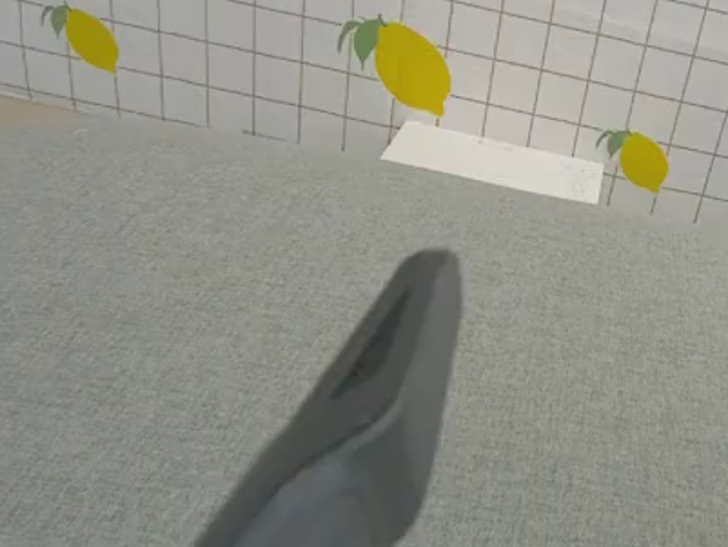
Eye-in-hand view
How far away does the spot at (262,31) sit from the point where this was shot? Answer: About 98.0 centimetres.
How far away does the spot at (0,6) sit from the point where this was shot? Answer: About 106.0 centimetres.
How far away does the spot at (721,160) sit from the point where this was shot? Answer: About 89.5 centimetres.
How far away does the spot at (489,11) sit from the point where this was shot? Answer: About 89.0 centimetres.
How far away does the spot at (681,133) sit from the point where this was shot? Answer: About 89.4 centimetres.
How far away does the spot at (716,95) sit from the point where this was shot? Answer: About 86.0 centimetres.
